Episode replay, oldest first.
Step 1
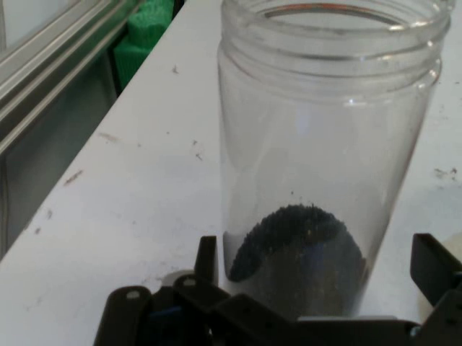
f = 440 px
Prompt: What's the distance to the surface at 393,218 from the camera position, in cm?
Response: 30.2

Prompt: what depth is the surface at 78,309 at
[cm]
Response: 25.3

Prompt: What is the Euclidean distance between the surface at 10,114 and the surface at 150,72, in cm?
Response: 16.0

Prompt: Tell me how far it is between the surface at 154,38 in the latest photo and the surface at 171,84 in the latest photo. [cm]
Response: 31.2

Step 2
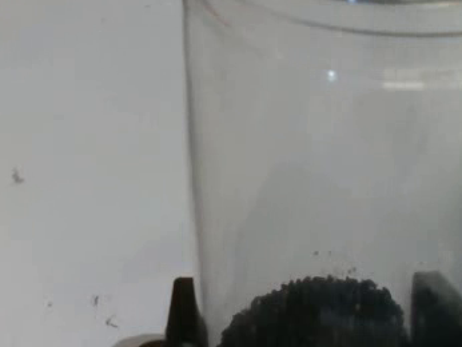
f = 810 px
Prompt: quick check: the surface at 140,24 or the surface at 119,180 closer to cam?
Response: surface at 119,180

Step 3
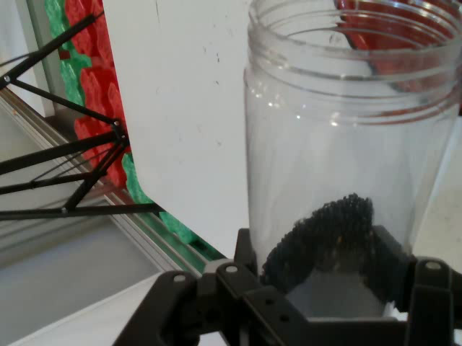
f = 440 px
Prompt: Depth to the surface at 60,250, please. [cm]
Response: 97.9

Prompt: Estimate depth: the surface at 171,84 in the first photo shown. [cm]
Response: 45.6

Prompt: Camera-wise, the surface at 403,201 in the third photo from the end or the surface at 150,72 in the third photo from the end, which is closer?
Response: surface at 403,201 in the third photo from the end

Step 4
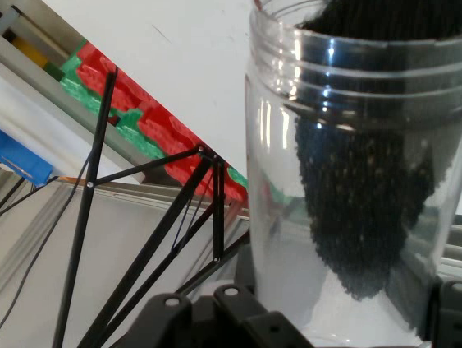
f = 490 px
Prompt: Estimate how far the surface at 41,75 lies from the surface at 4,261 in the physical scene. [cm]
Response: 198.6

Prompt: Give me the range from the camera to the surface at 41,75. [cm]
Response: 114.2

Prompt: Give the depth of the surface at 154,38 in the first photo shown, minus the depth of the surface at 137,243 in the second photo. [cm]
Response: 31.9

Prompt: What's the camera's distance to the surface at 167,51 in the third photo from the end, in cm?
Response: 52.3

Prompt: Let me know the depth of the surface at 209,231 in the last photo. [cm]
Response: 120.0

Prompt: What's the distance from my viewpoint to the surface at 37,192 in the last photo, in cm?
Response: 322.3

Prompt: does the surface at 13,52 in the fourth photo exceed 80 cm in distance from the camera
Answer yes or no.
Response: yes

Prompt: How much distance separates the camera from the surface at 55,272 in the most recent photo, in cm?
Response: 219.2

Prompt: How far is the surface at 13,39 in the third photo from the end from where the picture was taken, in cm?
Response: 63.1

